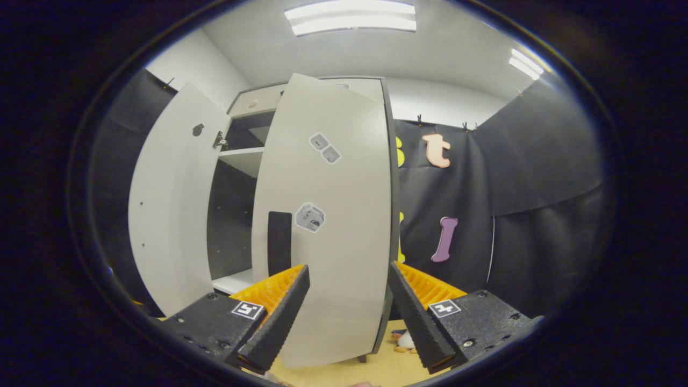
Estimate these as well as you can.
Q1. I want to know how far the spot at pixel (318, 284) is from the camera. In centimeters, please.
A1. Approximately 29.3 centimeters

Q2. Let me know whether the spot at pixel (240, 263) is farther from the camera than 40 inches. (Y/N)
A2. N

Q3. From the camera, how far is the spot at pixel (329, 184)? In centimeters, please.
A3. Approximately 32.1 centimeters

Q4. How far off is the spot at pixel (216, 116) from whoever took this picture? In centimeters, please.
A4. Approximately 34.7 centimeters

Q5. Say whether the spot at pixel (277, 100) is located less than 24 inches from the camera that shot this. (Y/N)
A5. Y

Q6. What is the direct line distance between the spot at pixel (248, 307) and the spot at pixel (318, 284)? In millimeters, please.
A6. Approximately 259 millimeters

